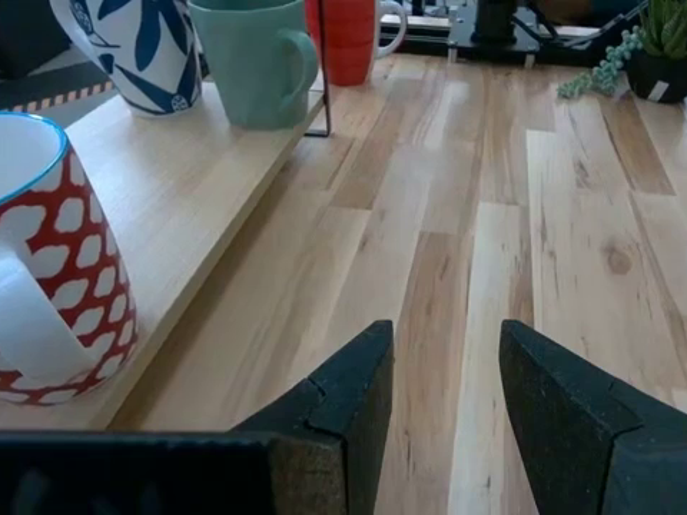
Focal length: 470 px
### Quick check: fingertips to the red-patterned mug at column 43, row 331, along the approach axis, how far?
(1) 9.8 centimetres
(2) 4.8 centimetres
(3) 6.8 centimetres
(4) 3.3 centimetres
4

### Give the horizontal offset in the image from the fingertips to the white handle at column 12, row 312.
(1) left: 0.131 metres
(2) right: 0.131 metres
1

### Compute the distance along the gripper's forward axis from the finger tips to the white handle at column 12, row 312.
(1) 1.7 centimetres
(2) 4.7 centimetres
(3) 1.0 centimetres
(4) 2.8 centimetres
4

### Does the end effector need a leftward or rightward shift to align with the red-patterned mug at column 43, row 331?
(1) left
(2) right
1

